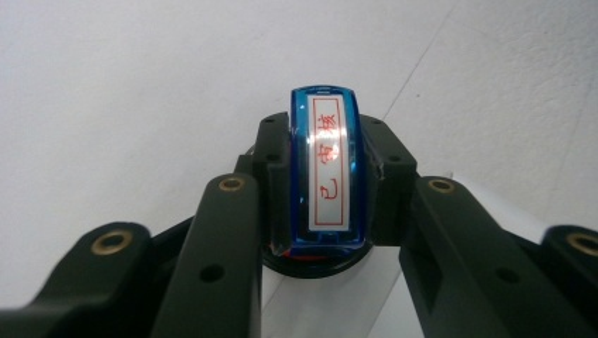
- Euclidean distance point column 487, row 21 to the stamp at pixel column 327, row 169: 6.9 in
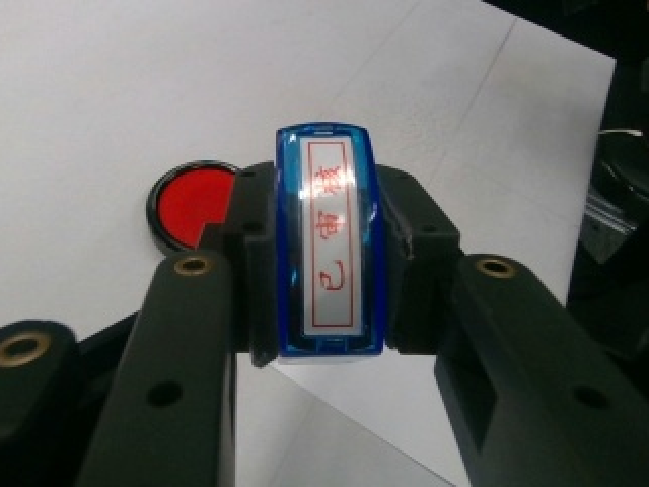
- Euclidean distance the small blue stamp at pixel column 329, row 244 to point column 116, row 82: 10.5 in
